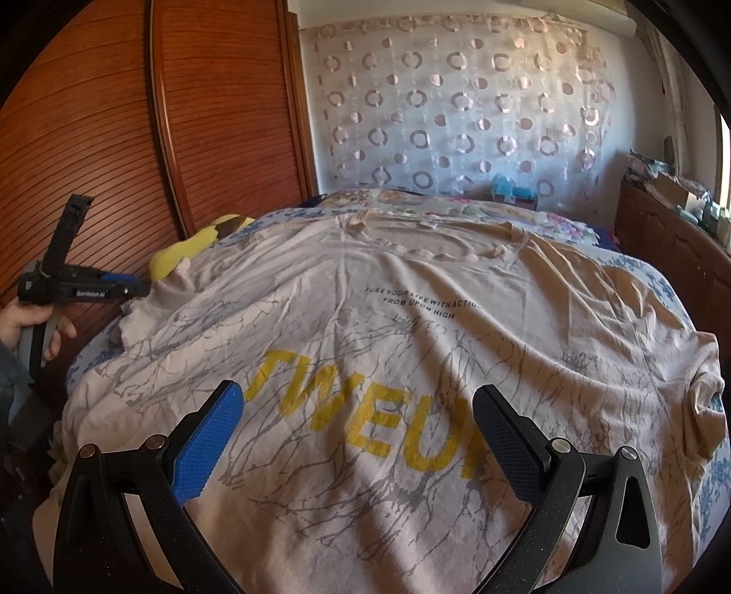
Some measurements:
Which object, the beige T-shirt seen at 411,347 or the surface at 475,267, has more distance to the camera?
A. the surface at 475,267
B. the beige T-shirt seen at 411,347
A. the surface at 475,267
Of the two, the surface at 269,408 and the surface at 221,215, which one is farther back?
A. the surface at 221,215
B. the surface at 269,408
A. the surface at 221,215
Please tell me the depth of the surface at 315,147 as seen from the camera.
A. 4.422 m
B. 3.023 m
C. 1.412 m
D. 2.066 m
D. 2.066 m
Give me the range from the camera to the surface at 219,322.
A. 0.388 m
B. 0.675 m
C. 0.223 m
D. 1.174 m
C. 0.223 m
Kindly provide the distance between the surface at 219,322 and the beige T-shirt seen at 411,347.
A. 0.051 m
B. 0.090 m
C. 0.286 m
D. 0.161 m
D. 0.161 m
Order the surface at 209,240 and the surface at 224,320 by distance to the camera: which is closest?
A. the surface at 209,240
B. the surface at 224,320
B. the surface at 224,320
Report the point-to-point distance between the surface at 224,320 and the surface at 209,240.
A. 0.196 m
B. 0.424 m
B. 0.424 m
